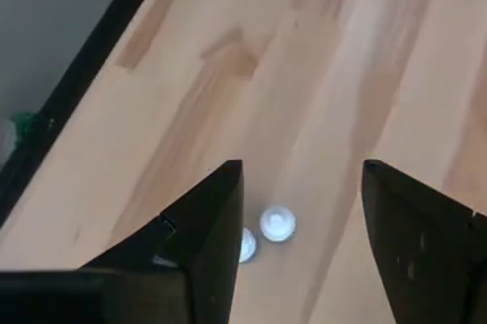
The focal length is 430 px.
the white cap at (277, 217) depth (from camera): 204 mm
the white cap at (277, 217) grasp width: 18 mm
